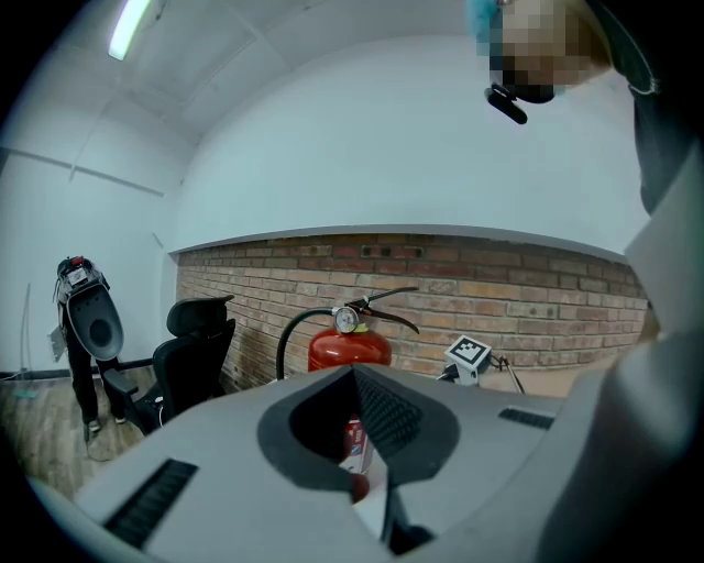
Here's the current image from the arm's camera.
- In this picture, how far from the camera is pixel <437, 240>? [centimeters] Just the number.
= 55.2
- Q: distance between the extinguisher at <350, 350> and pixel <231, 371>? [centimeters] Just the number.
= 122.7
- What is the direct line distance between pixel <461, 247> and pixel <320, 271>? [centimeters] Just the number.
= 56.5
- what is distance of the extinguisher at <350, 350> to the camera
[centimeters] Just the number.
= 21.4
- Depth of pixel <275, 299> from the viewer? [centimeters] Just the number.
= 80.4
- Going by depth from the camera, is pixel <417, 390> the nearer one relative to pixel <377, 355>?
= Yes.
